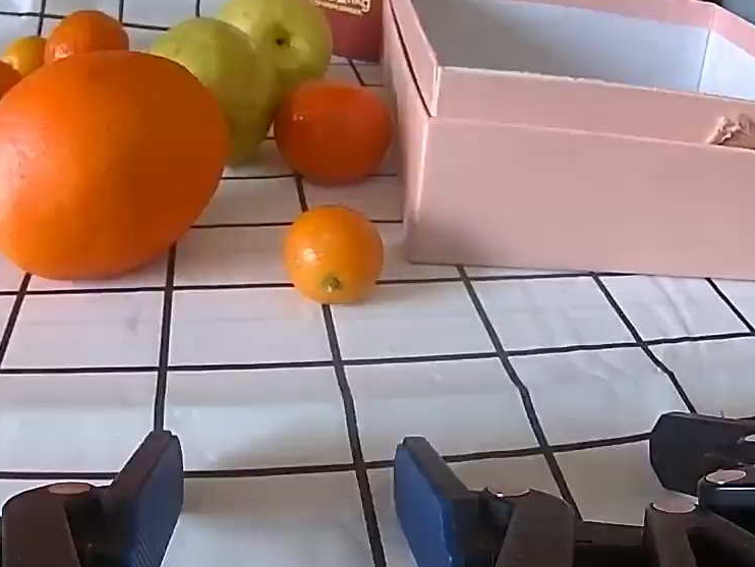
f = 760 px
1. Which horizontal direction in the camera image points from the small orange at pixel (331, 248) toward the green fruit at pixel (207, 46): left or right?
Left
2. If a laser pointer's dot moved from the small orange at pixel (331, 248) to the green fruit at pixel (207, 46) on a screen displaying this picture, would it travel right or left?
Left
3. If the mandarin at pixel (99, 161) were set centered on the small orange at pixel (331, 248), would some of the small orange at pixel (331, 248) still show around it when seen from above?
No
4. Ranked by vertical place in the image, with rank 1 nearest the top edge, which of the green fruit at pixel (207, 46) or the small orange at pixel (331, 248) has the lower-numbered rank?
The green fruit
